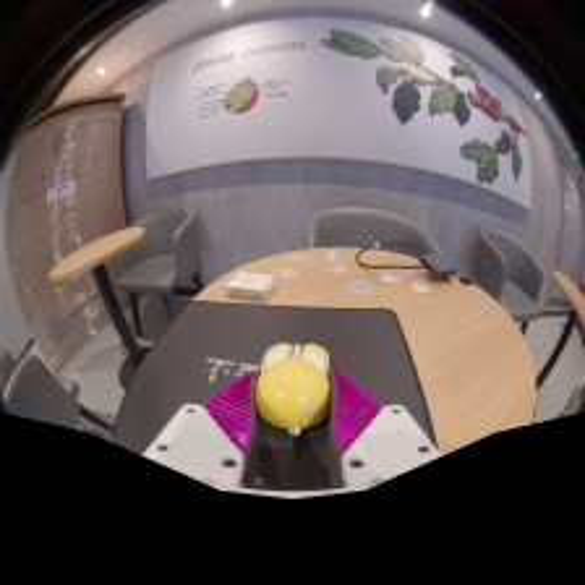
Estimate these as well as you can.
| distance camera to the white sheet located at (249, 283) | 337 mm |
| nearest to cam (the yellow mouse located at (291, 390)|the dark mouse mat located at (210, 364)) | the yellow mouse |
| estimated depth of the round wooden table located at (450, 346) | 233 mm |
| depth at the spot at pixel (299, 270) | 417 mm |
| depth of the spot at pixel (312, 186) | 1242 mm |
| the spot at pixel (377, 432) depth (from camera) | 79 mm |
| distance from camera to the spot at pixel (332, 223) | 1056 mm |
| range to the spot at pixel (481, 351) | 214 mm |
